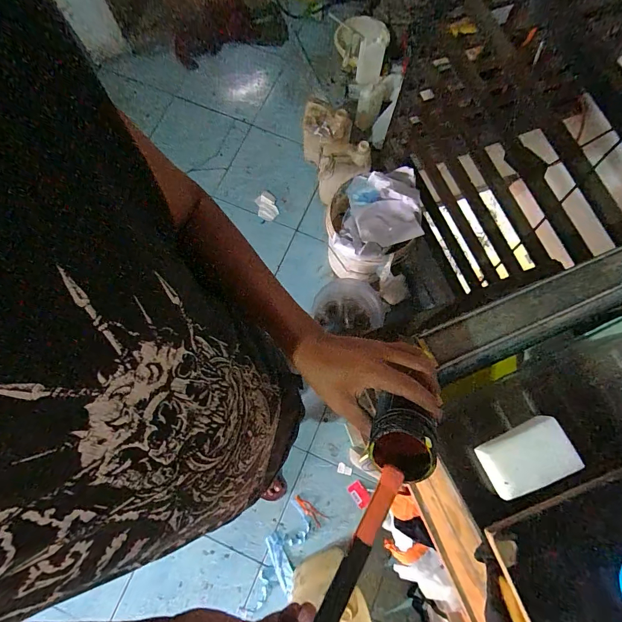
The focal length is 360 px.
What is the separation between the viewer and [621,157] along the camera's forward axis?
1.413 meters

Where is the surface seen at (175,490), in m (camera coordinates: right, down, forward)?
(-0.108, 0.144, 0.287)

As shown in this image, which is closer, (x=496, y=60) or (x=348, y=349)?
(x=348, y=349)

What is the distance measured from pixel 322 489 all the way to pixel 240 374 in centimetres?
112.9

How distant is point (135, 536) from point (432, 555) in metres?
0.844

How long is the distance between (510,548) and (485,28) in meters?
1.162

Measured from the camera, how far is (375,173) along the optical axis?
1175mm

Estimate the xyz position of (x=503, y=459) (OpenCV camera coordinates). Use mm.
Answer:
(211, 163, 393)

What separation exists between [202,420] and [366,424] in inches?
6.17

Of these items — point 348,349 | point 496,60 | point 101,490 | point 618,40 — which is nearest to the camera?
point 101,490

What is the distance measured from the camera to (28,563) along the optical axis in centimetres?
20.7

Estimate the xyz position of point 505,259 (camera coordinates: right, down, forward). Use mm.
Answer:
(592, -157, 1095)

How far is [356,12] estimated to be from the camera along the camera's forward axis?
1.632 m

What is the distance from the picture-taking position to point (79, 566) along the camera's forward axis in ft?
0.786

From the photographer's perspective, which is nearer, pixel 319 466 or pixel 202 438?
pixel 202 438

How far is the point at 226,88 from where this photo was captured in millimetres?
1664

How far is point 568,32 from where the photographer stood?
1206 mm

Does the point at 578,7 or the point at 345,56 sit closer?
the point at 578,7

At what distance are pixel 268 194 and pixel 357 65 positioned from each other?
2.220ft

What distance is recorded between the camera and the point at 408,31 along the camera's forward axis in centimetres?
165.2

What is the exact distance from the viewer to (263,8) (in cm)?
167.7

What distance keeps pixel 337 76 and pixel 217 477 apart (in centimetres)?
179.3

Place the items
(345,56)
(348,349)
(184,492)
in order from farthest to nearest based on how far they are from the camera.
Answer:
(345,56), (348,349), (184,492)
